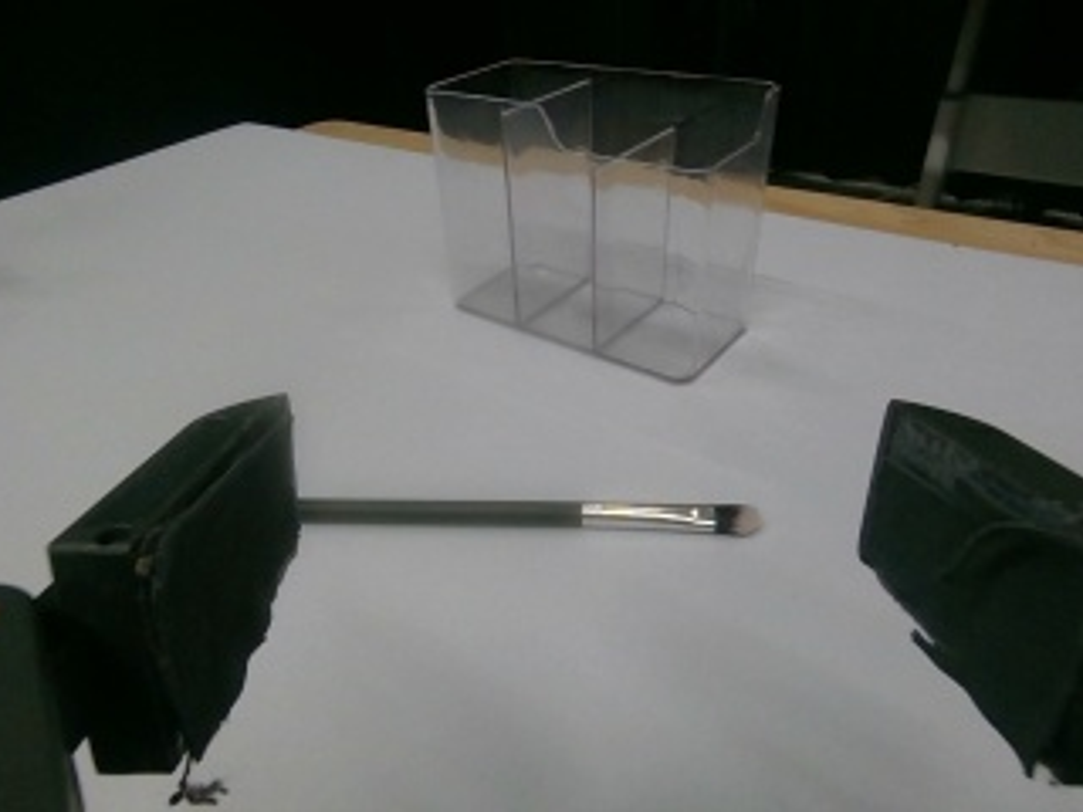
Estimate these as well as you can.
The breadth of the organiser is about 0.131 m.
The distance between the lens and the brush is 0.228 m.
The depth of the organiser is 0.261 m.
